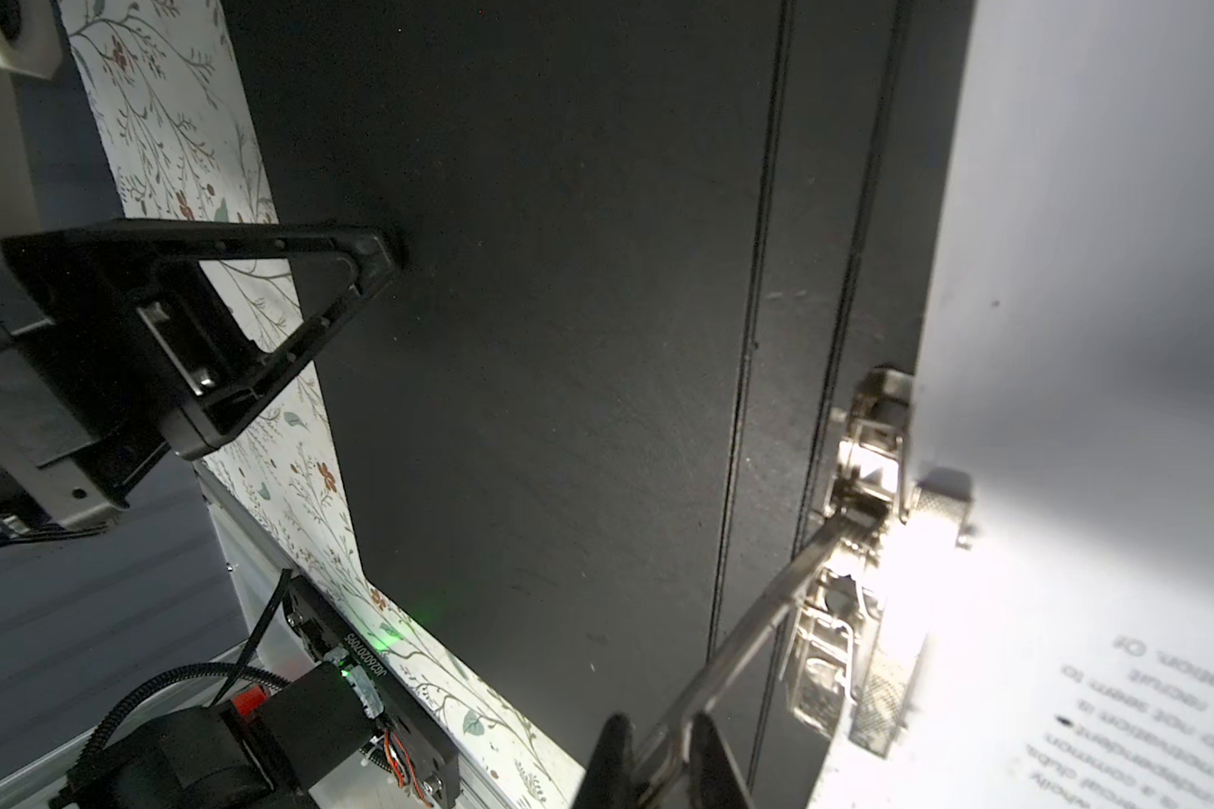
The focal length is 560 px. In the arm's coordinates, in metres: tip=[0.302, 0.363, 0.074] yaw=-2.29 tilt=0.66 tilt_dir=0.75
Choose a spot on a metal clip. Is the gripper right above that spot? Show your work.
Metal clip: pixel (857, 528)
Going straight down, the gripper lands at: (667, 732)
Error right in the picture ≈ 0.013 m
Error up in the picture ≈ 0.018 m
Picture right, in the arm's axes = (cos(yaw), sin(yaw)) = (cos(-2.29), sin(-2.29)) = (-0.659, -0.752)
Picture up, in the arm's axes = (-sin(yaw), cos(yaw)) = (0.752, -0.659)
Move = error right * picture right + error up * picture up = 0.013 * (-0.659, -0.752) + 0.018 * (0.752, -0.659) = (0.005, -0.022) m
New position = tip + move = (0.302, 0.363) + (0.005, -0.022) = (0.307, 0.341) m
Length of the move = sqrt(0.005^2 + (-0.022)^2) = 0.023 m
Lined up (within 0.02 m)? 0.023 >= 0.02, so no
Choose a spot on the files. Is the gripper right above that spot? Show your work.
Files: pixel (1186, 546)
Going straight down, the gripper lands at: (667, 732)
Error right in the picture ≈ 0.064 m
Error up in the picture ≈ 0.031 m
Picture right, in the arm's axes = (cos(yaw), sin(yaw)) = (cos(-2.29), sin(-2.29)) = (-0.659, -0.752)
Picture up, in the arm's axes = (-sin(yaw), cos(yaw)) = (0.752, -0.659)
Move = error right * picture right + error up * picture up = 0.064 * (-0.659, -0.752) + 0.031 * (0.752, -0.659) = (-0.019, -0.069) m
New position = tip + move = (0.302, 0.363) + (-0.019, -0.069) = (0.283, 0.294) m
Length of the move = sqrt((-0.019)^2 + (-0.069)^2) = 0.072 m
Lined up (within 0.02 m)? 0.072 >= 0.02, so no
